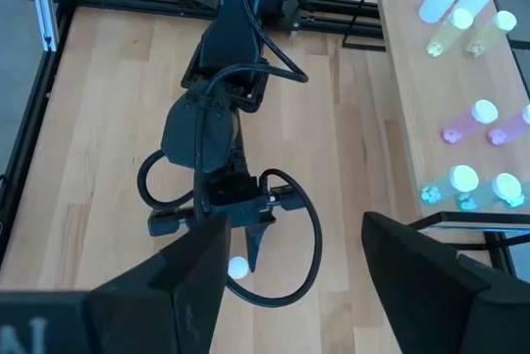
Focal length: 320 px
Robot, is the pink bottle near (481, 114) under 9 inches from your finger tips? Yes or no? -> No.
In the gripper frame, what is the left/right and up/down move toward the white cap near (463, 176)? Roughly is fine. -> Right 19 centimeters, then down 6 centimeters.
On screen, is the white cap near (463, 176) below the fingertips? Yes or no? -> No.
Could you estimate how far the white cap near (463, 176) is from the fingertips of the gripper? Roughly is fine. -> Approximately 28 centimeters.
